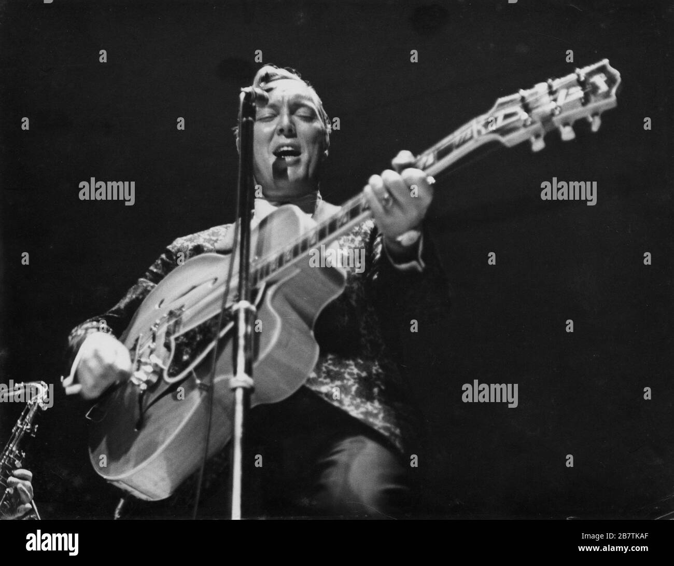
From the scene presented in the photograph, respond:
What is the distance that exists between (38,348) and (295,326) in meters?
0.79

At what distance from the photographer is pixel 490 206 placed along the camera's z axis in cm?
253

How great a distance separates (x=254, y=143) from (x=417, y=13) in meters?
0.64

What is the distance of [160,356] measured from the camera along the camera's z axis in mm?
2443

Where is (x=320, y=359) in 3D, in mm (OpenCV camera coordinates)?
(-47, 214, 2398)

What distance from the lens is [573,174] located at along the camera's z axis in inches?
99.8

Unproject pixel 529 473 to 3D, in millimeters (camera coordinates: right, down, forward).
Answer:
(547, 543, 2451)

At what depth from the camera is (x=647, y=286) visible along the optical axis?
252 cm

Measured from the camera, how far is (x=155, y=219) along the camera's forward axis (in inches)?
101

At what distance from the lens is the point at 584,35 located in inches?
101

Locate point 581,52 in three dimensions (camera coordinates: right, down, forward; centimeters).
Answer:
(73, -68, 255)

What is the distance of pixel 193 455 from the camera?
238cm

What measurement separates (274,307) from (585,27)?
1254 mm

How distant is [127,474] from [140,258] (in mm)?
628

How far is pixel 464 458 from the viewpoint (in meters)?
2.45

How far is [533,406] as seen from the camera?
2.47m

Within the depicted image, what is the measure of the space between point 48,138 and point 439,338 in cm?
132

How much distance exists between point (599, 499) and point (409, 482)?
554mm
